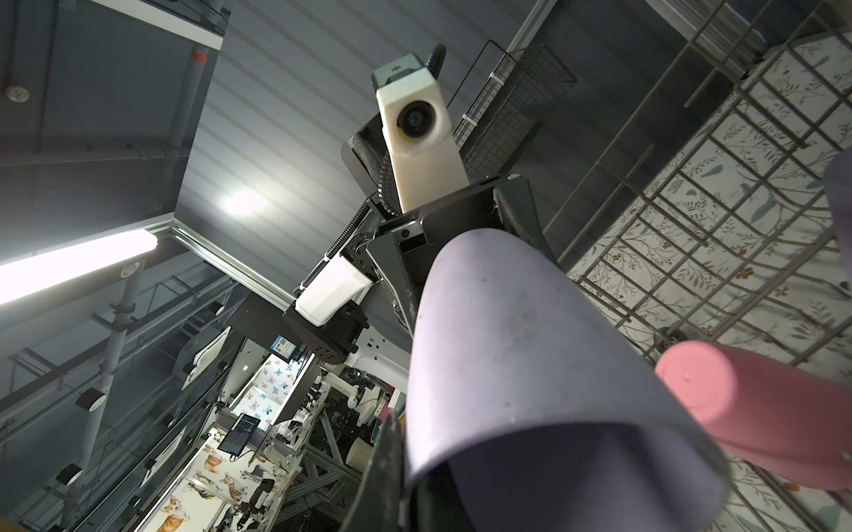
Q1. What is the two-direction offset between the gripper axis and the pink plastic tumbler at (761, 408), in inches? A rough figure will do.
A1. Shift 9 in to the right and 3 in down.

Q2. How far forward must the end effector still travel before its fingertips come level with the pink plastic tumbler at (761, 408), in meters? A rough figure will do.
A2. About 0.08 m.

